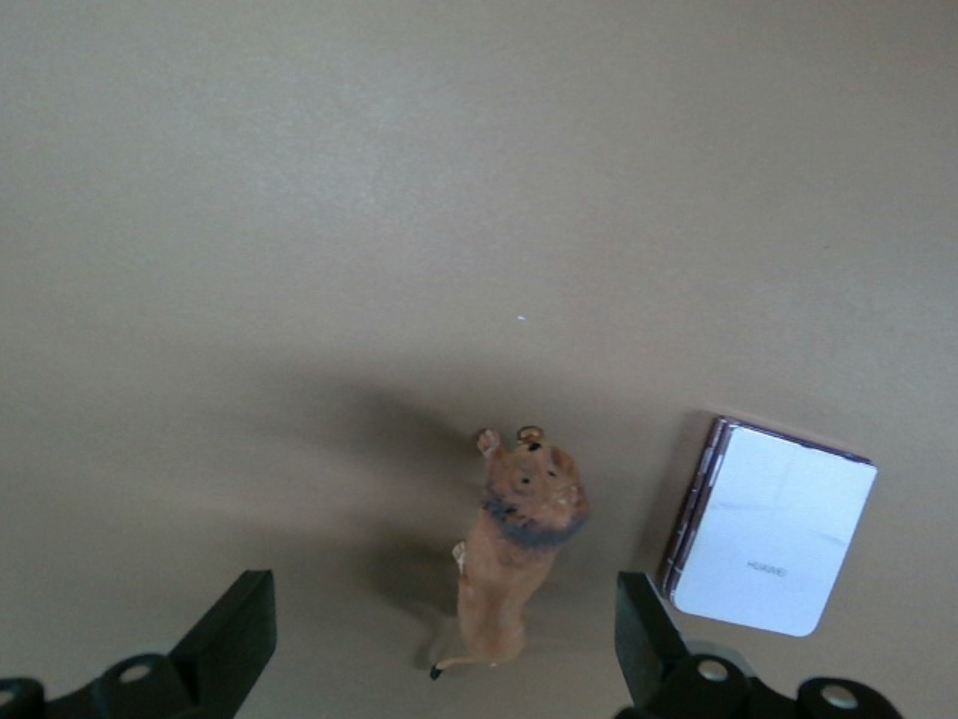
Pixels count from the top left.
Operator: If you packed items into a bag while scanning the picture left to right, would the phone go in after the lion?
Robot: yes
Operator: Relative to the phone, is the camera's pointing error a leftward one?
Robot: yes
